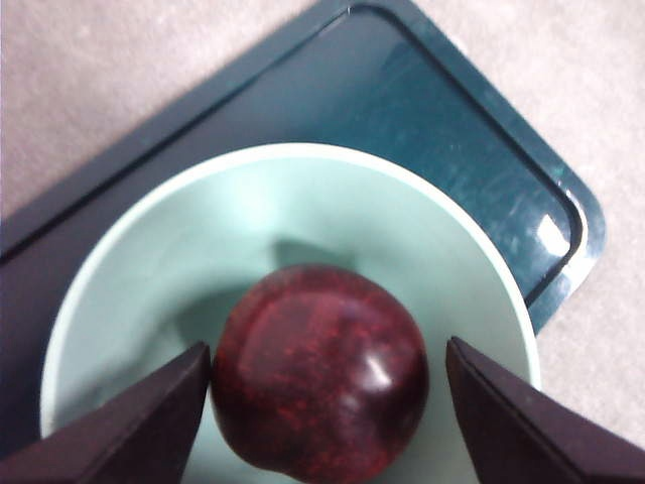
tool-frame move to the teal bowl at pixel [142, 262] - left 5.2 cm, up 2.2 cm, forward 1.0 cm
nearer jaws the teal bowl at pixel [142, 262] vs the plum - the plum
